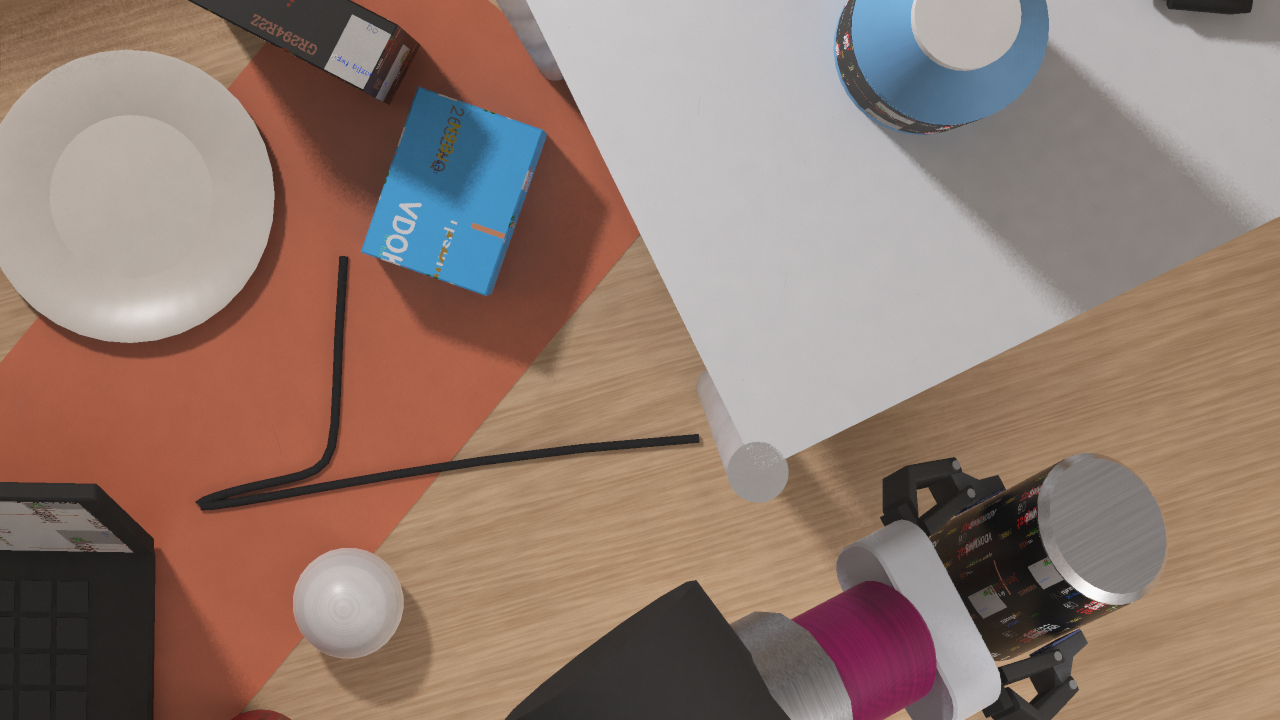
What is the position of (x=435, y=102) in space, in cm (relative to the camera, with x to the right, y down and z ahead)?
(-10.2, -12.8, 176.5)

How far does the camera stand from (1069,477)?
1648 mm

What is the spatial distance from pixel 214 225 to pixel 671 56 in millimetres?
715

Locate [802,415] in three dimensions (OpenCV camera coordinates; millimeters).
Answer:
(53, 18, 1162)

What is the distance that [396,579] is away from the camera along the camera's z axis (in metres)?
1.814

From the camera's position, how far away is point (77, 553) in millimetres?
1834

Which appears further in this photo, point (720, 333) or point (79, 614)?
point (79, 614)

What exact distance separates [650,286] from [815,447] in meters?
0.120

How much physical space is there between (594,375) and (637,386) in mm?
23

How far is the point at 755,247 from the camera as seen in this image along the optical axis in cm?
116.0

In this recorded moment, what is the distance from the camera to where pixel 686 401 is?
6.050 ft

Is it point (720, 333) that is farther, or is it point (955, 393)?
point (955, 393)

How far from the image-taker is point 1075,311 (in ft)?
3.808

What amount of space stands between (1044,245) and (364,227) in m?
0.735

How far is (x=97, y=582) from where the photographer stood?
1.835 meters

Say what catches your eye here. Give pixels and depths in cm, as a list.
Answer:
- ball (348, 603): 179.0 cm
- plate (131, 196): 183.6 cm

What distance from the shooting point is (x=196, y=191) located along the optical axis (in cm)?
183.6
